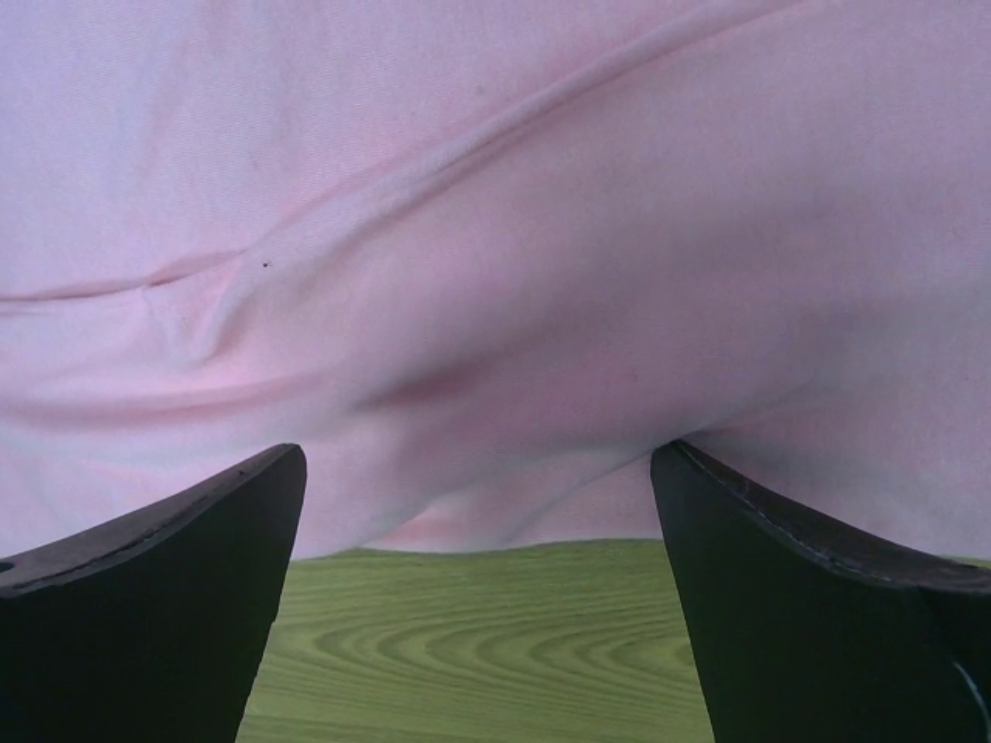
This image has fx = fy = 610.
Q1. I want to know the distance between the gripper fingertips and the cloth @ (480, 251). Give it in inches. Roughly is fine. Don't use digits.
A1. Two inches

